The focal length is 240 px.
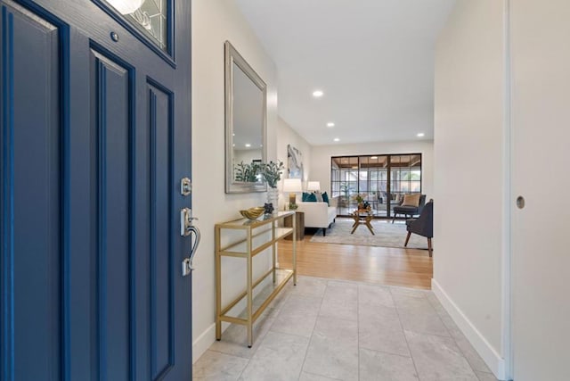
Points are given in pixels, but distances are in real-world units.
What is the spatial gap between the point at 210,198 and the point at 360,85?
2.97m

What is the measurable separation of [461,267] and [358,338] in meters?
0.93

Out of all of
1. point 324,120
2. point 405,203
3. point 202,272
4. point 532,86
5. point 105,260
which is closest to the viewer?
point 105,260

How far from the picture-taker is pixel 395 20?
215cm

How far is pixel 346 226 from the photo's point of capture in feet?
20.8

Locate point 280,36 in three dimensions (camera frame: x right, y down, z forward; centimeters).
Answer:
(-5, -151, 238)

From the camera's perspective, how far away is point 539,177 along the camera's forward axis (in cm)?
109

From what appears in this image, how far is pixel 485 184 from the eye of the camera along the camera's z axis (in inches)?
58.4

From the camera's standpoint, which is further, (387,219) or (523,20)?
(387,219)

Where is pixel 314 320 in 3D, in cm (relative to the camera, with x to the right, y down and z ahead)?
(23, 101, 189)

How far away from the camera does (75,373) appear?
0.58 metres

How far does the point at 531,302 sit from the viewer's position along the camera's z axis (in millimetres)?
1132

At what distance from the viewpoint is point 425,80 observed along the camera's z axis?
3.39m

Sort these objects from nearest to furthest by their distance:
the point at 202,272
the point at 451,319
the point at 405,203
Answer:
1. the point at 202,272
2. the point at 451,319
3. the point at 405,203

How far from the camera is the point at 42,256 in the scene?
0.52 m

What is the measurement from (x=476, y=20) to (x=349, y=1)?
35.3 inches

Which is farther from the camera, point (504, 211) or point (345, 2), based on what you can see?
point (345, 2)

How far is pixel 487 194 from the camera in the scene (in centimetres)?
147

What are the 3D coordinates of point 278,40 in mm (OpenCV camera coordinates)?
(-67, -1506, 2451)

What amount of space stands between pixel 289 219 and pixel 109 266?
410 cm

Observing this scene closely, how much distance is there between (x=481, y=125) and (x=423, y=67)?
6.28 feet

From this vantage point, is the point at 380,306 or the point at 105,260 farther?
the point at 380,306

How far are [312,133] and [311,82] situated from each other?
3.10 m
